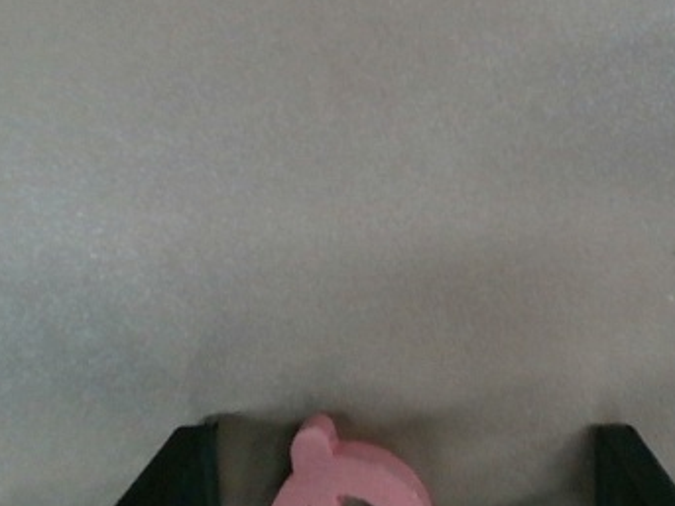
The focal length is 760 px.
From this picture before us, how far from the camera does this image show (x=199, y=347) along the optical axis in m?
0.162

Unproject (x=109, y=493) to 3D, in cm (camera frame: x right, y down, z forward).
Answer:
(-4.5, 4.8, 17.0)

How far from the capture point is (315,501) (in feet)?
0.490

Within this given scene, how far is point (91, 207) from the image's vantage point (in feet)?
0.536

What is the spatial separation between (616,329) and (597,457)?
0.025 metres

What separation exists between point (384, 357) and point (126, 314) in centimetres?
5.3

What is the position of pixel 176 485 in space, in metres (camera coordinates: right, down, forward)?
(-0.027, 0.039, 0.141)

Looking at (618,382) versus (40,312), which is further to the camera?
(40,312)

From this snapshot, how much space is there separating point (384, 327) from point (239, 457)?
0.040m

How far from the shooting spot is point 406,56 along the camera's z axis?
0.146m

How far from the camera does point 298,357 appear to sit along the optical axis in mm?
158

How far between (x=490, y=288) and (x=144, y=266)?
0.229ft

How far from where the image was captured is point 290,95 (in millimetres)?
152

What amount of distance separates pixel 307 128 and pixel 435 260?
0.036 metres

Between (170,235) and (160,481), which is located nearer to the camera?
(160,481)

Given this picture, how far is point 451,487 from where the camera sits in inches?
6.06

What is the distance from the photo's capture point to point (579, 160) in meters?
0.141

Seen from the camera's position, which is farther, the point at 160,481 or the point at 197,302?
the point at 197,302

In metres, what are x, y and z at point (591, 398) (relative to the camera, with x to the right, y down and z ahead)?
(0.049, 0.028, 0.146)

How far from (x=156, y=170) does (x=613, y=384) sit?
0.100m

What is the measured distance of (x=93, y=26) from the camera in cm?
15.9
